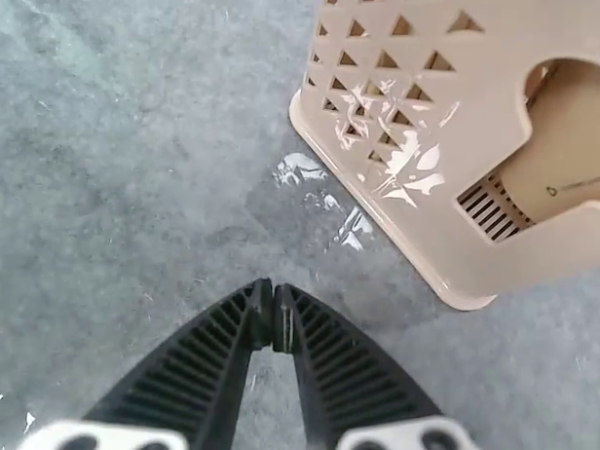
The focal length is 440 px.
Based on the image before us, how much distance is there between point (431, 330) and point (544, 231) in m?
0.086

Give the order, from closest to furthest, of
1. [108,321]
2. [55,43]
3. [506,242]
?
[506,242] → [108,321] → [55,43]

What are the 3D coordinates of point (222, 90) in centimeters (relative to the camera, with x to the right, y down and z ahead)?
(-4.1, -7.2, 23.4)

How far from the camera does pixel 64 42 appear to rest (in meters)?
0.229

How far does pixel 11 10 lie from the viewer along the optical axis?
0.757 feet

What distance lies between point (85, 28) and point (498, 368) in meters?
0.270

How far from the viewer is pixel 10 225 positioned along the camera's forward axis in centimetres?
19.5

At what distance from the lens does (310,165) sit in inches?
8.94

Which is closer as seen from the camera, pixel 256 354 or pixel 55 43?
pixel 256 354

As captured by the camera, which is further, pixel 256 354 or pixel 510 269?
pixel 256 354

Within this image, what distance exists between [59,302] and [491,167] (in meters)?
0.177

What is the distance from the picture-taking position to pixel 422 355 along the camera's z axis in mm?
204

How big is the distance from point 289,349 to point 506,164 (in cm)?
9.3

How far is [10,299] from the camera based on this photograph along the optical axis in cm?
18.5

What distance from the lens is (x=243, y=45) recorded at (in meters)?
0.245

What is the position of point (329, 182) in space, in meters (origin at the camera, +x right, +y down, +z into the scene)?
(0.015, -0.022, 0.226)

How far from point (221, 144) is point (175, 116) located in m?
0.027

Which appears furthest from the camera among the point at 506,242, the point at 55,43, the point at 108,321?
the point at 55,43

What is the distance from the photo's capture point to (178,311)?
0.194 meters

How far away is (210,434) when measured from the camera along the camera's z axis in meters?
0.080

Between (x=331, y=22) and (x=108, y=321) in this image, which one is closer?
(x=331, y=22)

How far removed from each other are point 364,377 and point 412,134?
0.326 ft

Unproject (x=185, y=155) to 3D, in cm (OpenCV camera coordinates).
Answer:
(-5.7, -3.4, 21.9)
